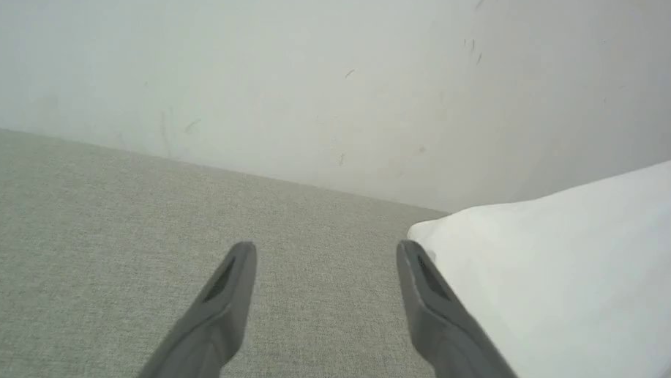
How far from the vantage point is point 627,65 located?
1.822 ft

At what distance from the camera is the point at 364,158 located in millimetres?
573

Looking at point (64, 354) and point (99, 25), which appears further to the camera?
point (99, 25)

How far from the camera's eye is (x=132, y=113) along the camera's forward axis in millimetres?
487

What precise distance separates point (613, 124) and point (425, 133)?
0.34 m

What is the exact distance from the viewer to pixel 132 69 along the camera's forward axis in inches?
18.14

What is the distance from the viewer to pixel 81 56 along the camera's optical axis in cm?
44.3

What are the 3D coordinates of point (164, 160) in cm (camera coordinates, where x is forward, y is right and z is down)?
(37.6, -17.8, -2.9)

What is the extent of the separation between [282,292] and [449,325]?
0.18 meters

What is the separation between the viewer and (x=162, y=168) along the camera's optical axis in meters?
0.36

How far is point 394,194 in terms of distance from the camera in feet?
2.02

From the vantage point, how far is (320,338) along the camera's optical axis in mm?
216

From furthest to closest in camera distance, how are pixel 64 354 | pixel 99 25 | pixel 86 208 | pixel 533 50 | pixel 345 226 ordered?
1. pixel 533 50
2. pixel 99 25
3. pixel 345 226
4. pixel 86 208
5. pixel 64 354

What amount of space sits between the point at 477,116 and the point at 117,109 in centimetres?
51.7

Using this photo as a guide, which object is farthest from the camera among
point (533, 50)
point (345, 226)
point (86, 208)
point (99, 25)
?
point (533, 50)

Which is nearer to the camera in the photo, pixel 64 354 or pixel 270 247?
pixel 64 354

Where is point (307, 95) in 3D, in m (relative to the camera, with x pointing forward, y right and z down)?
(0.511, -0.040, -0.129)

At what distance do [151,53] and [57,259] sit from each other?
1.070ft

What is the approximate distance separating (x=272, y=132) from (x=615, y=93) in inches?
21.87

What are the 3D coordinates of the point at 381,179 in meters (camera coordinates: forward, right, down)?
(0.596, 0.075, -0.015)

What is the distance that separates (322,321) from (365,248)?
0.338ft

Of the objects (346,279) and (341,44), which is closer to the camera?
(346,279)

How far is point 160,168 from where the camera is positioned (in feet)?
1.17
